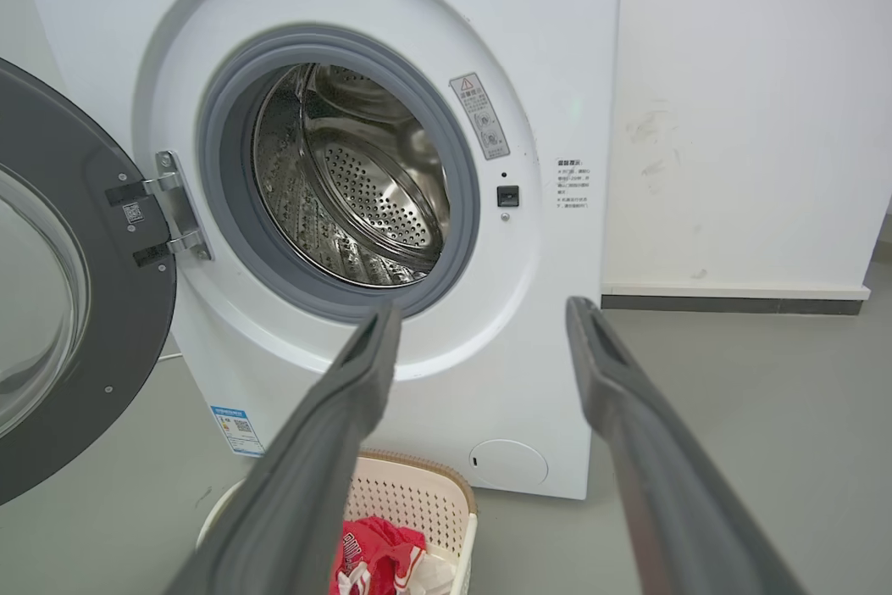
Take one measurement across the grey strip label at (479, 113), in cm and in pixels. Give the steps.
Actual size ≈ 8.2 cm
Edges: (462, 76), (500, 156)
Size in the image = sqrt((500 - 462)^2 + (156 - 76)^2) = 89 px
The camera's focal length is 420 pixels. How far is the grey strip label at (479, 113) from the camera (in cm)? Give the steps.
Distance from the camera = focal length * actual size / size in the image = 420 * 8.2 / 89 = 38.7 cm
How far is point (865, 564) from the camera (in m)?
0.517
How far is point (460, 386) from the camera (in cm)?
54.9
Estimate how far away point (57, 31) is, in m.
0.425
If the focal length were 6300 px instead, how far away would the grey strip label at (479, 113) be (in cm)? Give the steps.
Distance from the camera = focal length * actual size / size in the image = 6300 * 8.2 / 89 = 580.4 cm
